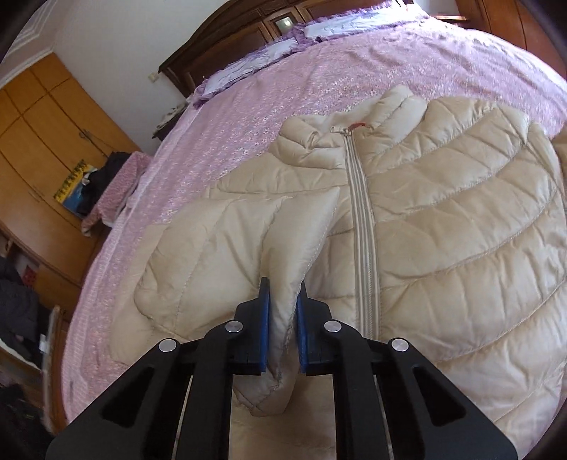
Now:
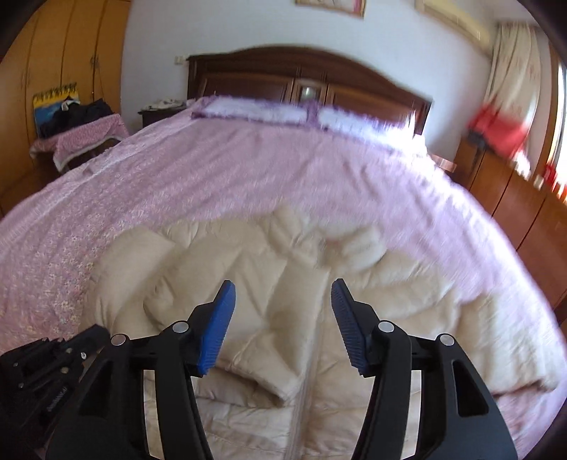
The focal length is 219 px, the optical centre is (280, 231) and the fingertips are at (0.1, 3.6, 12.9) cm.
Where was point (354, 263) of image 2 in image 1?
[396, 133]
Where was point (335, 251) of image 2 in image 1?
[364, 129]
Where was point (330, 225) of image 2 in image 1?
[352, 110]
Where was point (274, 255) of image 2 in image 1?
[289, 172]
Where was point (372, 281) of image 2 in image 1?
[426, 145]
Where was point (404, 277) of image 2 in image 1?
[465, 124]
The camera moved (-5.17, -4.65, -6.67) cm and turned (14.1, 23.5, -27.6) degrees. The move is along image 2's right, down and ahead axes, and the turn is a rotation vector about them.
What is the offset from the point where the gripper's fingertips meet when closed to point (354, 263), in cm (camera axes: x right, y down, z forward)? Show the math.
Match in image 1: (396, 133)
Lens distortion: too large to triangulate
Depth ≈ 27.4 cm
Right of the camera ≈ 9.7 cm
Down from the camera ≈ 4.3 cm
From the fingertips = (right, down, depth) − fingertips = (9.7, 4.3, 27.4) − (0.1, 3.6, 12.9) = (9.6, 0.7, 14.5) cm
Between the fingers? no
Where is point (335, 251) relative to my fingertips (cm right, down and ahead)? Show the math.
Match in image 1: (364, 129)
Lens distortion: too large to triangulate
Depth ≈ 29.4 cm
Right of the camera = (x − centre x) × depth / focal length = (335 − 280) × 29.4 / 219 = 7.4 cm
Down from the camera = (y − centre y) × depth / focal length = (251 − 231) × 29.4 / 219 = 2.7 cm
From the fingertips = (right, down, depth) − fingertips = (7.4, 2.7, 29.4) − (0.1, 3.6, 12.9) = (7.3, -0.9, 16.5) cm
Between the fingers? no
